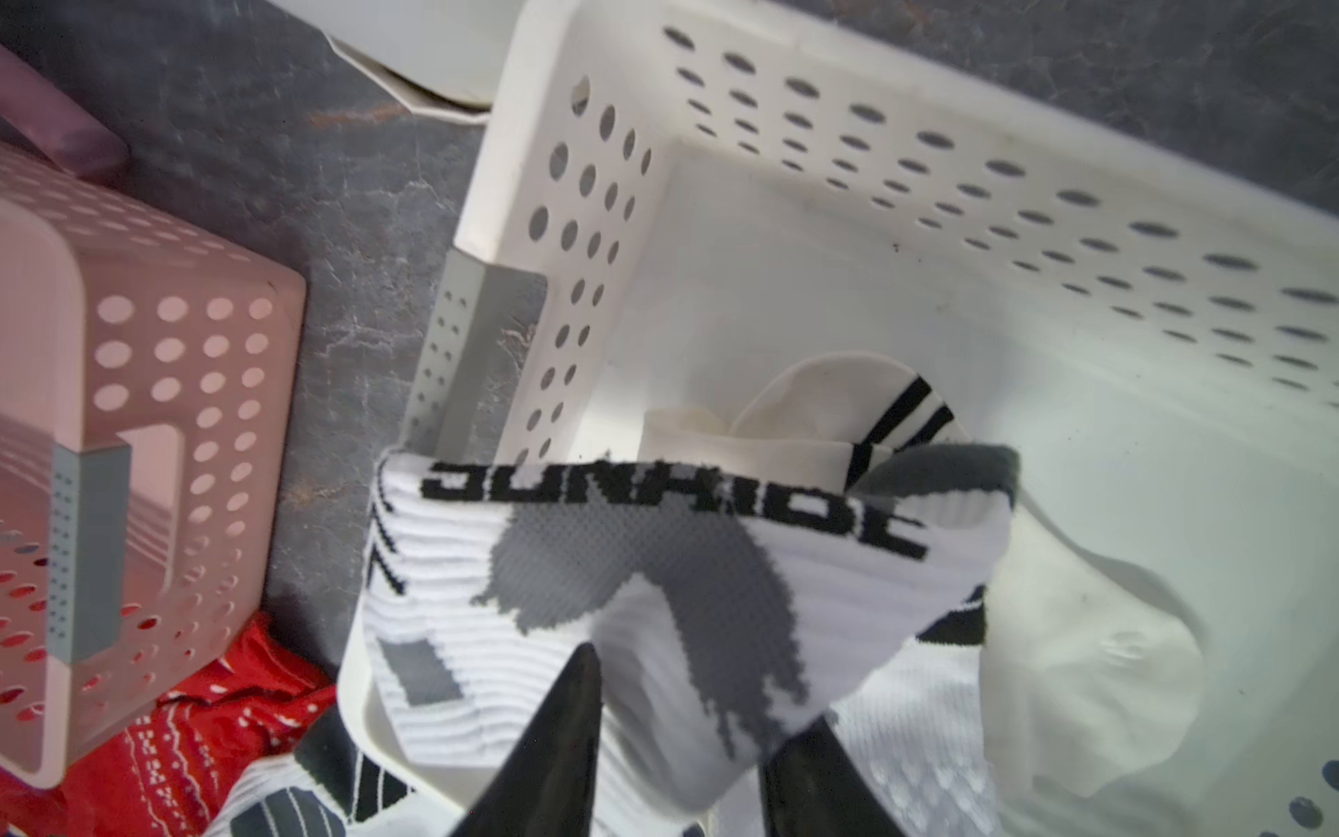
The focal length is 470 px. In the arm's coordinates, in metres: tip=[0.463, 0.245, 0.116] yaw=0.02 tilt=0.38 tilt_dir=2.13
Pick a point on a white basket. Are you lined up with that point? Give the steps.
White basket: pixel (943, 180)
Going straight down, the gripper lands at: (675, 675)
Gap right in the picture ≈ 0.057 m
Gap up in the picture ≈ 0.099 m
Picture right, in the arm's axes = (cos(yaw), sin(yaw)) = (cos(0.02), sin(0.02)) = (1.000, 0.020)
Picture up, in the arm's axes = (-sin(yaw), cos(yaw)) = (-0.020, 1.000)
Move = gap right × picture right + gap up × picture up = 0.057 × (1.000, 0.020) + 0.099 × (-0.020, 1.000) = (0.055, 0.100) m
New position = tip + move = (0.463, 0.245) + (0.055, 0.100) = (0.518, 0.345) m
Length of the move = √(0.055² + 0.100²) = 0.114 m
Lined up (within 0.02 m)? 0.114 ≥ 0.02, so no
